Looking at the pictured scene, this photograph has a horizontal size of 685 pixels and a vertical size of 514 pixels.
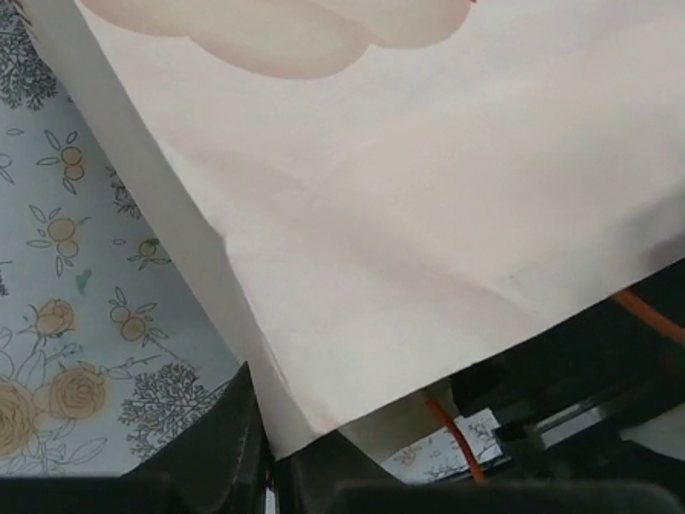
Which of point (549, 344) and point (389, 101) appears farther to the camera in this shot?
point (549, 344)

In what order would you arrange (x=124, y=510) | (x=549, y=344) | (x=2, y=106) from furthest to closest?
(x=2, y=106) → (x=549, y=344) → (x=124, y=510)

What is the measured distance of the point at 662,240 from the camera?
0.374 feet

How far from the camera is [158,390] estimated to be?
11.85 inches

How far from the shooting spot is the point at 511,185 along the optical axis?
0.366 ft

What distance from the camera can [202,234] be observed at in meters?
0.100

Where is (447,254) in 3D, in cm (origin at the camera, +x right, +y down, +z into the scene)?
(1.7, 0.0, 10.3)

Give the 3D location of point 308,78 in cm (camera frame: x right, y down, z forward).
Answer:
(-0.7, -3.3, 11.3)

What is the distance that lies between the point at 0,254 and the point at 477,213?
0.815 ft

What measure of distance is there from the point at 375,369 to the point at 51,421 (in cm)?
24.8

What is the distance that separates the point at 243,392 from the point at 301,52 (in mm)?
66

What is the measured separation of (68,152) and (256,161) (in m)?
0.221

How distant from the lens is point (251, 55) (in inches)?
4.45

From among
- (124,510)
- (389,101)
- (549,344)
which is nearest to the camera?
(124,510)

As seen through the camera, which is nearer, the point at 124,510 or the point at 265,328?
the point at 124,510

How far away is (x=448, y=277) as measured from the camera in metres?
0.101

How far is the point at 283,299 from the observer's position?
9.3 cm

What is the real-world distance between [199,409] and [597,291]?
24.7 cm

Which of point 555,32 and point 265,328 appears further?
point 555,32

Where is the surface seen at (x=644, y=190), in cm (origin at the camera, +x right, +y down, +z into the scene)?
(5.5, -1.2, 11.7)

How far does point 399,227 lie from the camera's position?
0.103 m

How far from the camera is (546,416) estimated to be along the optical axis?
0.496 feet
